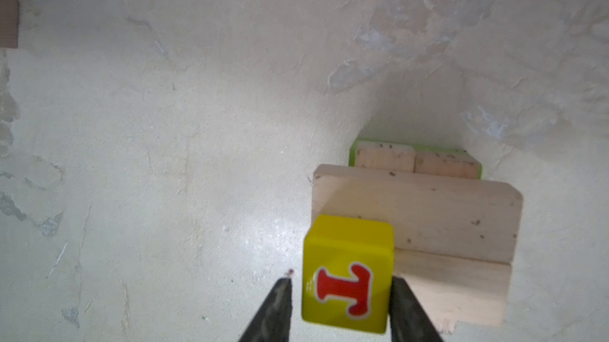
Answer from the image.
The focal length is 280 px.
Prompt: Can I get the width of the yellow cube? (Unit: millimeters)
Response: approx. 28 mm

Prompt: Estimate the camera's range to the yellow cube. (Unit: millimeters)
Response: approx. 90 mm

